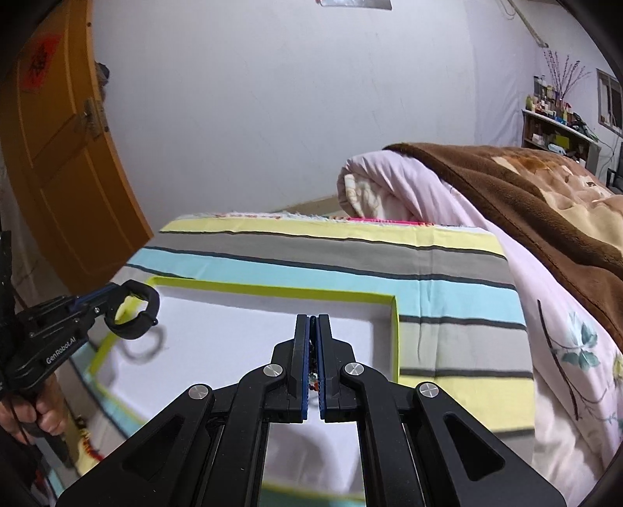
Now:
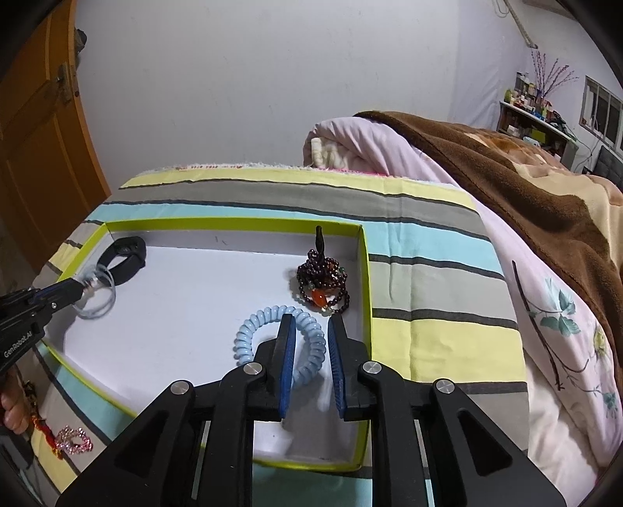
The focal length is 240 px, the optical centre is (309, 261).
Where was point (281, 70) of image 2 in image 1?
[308, 100]
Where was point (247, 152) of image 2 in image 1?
[281, 184]
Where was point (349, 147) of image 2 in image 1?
[381, 184]
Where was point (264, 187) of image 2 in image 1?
[303, 243]
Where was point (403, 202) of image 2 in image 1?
[434, 256]
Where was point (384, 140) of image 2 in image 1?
[415, 177]
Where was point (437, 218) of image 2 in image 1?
[465, 270]
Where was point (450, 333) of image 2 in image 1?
[467, 388]
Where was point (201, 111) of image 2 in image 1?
[233, 144]
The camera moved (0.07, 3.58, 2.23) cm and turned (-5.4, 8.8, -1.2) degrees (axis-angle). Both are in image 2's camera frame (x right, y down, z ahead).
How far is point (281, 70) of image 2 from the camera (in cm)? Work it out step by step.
Same point in image 1: (308, 100)
Lens distortion: too large to triangulate
Depth ≈ 86.1 cm
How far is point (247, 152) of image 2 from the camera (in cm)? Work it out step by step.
Same point in image 1: (281, 184)
Lens distortion: too large to triangulate
Depth ≈ 112.4 cm
